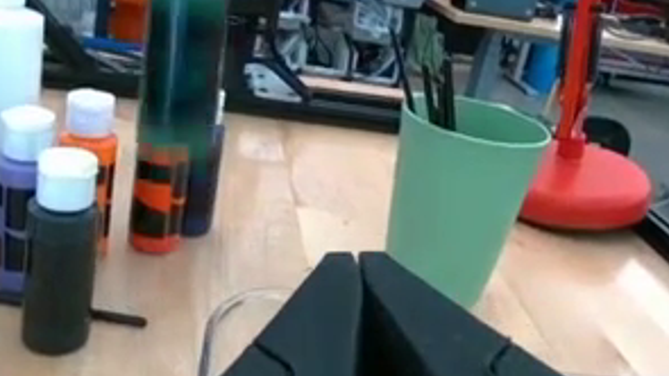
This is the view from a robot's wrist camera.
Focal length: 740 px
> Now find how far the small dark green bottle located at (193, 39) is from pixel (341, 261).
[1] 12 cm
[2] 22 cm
[2] 22 cm
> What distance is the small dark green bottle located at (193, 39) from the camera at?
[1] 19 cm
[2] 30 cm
[2] 30 cm
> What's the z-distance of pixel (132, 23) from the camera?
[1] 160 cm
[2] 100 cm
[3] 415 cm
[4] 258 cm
[4] 258 cm
